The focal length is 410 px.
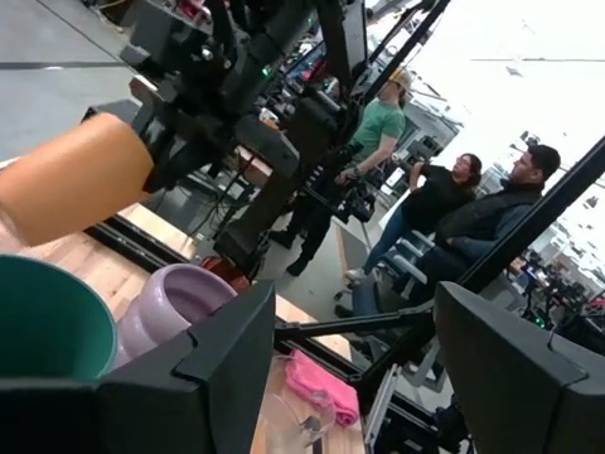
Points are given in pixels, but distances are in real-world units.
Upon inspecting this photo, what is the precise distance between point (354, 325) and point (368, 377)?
125 mm

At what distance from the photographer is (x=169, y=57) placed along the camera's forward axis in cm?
32.6

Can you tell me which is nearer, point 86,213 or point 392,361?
point 86,213

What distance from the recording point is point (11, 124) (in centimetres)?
235.1

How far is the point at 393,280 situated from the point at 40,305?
2.587 metres

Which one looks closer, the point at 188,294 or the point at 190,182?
the point at 188,294

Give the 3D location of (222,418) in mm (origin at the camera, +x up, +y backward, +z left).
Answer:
(-31, -66, 13)

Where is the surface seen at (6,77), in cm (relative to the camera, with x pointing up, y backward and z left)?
(95.7, -270.6, 188.8)

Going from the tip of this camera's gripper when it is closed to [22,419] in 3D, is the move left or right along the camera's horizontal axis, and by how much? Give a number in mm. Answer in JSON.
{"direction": "left", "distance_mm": 40}

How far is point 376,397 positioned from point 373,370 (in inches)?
2.03

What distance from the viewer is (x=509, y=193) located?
7.886 ft

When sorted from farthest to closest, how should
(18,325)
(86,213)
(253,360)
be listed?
(86,213)
(18,325)
(253,360)

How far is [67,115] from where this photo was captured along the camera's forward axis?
9.283ft

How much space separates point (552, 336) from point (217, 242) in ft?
2.236

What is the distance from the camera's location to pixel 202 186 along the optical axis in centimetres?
280.3

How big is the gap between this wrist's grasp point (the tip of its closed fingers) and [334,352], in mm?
774

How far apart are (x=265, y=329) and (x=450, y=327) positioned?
4.2cm

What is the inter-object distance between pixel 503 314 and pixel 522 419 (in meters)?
0.021

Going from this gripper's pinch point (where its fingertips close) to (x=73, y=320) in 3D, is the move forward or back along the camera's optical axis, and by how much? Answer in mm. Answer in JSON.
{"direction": "forward", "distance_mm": 119}

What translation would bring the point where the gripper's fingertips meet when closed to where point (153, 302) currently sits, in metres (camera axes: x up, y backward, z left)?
(-0.032, -0.179, 0.119)

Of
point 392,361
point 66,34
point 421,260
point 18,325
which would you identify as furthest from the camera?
point 66,34

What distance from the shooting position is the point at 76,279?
0.715 ft

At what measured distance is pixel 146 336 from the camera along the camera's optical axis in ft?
0.941

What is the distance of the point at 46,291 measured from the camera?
0.727 feet

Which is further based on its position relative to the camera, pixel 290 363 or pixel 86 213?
pixel 290 363

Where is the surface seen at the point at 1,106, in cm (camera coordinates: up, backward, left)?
(68.9, -241.9, 171.6)

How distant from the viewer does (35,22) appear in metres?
3.722
